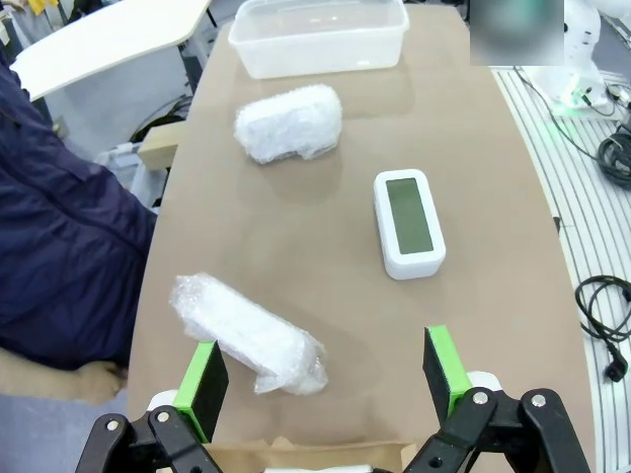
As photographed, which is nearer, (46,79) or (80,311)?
(80,311)

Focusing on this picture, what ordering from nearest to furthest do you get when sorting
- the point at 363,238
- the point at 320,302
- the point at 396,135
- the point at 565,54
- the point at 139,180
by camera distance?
the point at 320,302 < the point at 363,238 < the point at 396,135 < the point at 565,54 < the point at 139,180

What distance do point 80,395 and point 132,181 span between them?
158.0 cm

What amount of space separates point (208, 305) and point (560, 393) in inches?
16.88

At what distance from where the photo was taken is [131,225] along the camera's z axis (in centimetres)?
59.8

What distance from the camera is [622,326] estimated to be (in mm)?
459

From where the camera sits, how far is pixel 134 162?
183.5 centimetres

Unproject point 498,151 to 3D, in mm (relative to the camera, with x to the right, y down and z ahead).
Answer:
(291, -136, 526)

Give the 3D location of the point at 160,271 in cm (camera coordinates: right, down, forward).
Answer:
(-22.4, 5.1, 49.8)

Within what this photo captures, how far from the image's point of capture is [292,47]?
59.1 centimetres

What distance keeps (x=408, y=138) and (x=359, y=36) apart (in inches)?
7.92

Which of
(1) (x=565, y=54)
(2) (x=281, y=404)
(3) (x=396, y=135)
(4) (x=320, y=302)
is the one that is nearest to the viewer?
(2) (x=281, y=404)

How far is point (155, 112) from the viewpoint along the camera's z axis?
2090 mm

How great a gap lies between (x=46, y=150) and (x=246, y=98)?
1.228 ft

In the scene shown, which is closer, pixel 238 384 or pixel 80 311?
pixel 238 384

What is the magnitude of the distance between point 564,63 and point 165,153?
5.337 feet

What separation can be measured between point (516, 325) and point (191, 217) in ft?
1.56

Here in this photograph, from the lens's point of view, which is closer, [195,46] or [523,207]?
[523,207]

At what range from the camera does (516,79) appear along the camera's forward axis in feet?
2.62

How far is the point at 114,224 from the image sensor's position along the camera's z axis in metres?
0.56

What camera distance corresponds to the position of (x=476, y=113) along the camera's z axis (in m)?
0.57

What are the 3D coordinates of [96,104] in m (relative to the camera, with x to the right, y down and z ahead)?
(-1.633, -0.984, 2.284)

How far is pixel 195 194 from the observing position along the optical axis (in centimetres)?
55.6
